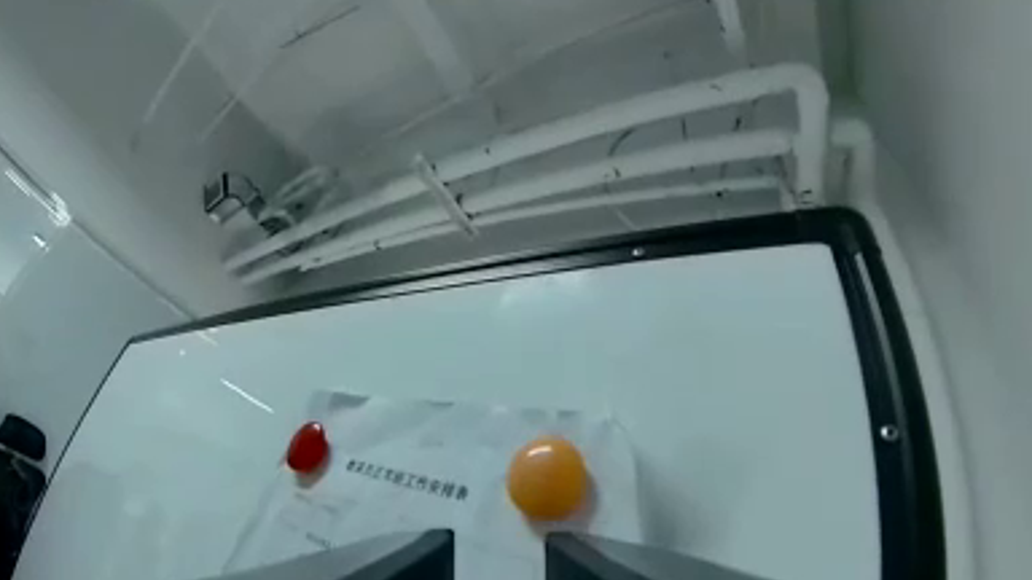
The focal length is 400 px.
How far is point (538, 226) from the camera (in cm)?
166.4
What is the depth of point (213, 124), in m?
2.465
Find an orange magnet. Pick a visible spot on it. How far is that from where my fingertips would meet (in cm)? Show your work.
Where the fingertips would meet: at (462, 533), depth ≈ 10.7 cm
Orange magnet: at (546, 481), depth ≈ 13.5 cm
Forward = object depth - fingertip depth = 13.5 - 10.7 = 2.8 cm
Right of the fingertips ≈ 2.7 cm
Down from the fingertips ≈ -0.5 cm
Distance = sqrt(forward^2 + right^2 + down^2) = sqrt(2.8^2 + 2.7^2 + (-0.5)^2) = 3.9 cm
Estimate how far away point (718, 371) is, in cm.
13.6
